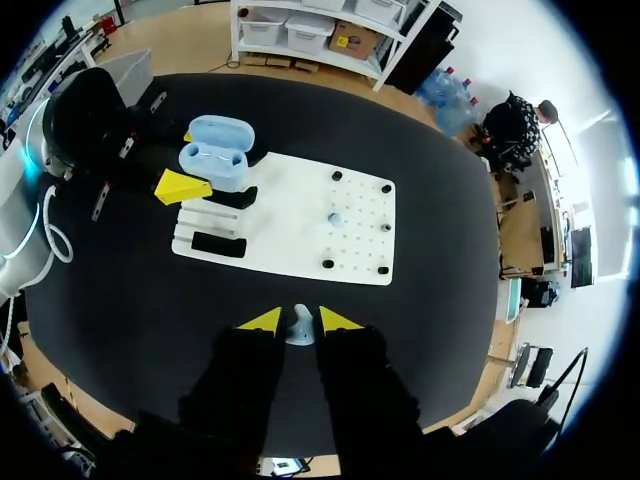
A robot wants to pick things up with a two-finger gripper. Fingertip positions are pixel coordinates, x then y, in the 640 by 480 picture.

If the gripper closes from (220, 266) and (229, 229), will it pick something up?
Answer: Yes

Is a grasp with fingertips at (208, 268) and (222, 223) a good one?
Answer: Yes

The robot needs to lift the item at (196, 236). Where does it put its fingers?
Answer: [[217, 264], [224, 229]]

